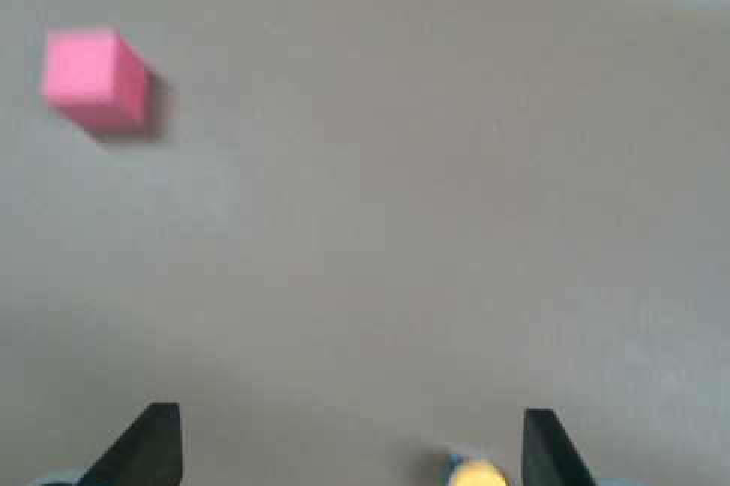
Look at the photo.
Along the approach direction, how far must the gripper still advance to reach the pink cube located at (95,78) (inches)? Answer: about 12.8in
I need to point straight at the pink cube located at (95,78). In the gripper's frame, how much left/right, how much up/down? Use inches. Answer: left: 9.1in; up: 6.0in
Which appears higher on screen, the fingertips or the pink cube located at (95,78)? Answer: the pink cube located at (95,78)
